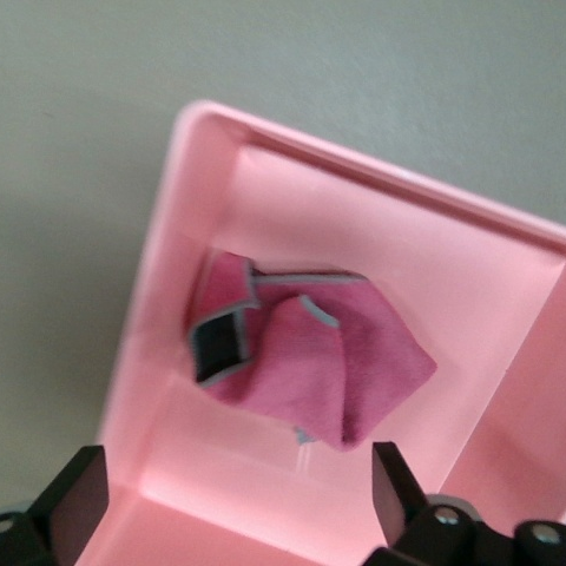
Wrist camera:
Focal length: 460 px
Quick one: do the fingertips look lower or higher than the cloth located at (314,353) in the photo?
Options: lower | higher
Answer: lower
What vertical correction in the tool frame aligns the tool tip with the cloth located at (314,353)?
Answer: 0.5 cm up.
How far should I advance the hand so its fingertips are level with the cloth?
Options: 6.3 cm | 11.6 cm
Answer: 11.6 cm
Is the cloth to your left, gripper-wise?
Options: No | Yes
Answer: No
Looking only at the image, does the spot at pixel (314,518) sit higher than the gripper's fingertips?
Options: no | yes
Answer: no
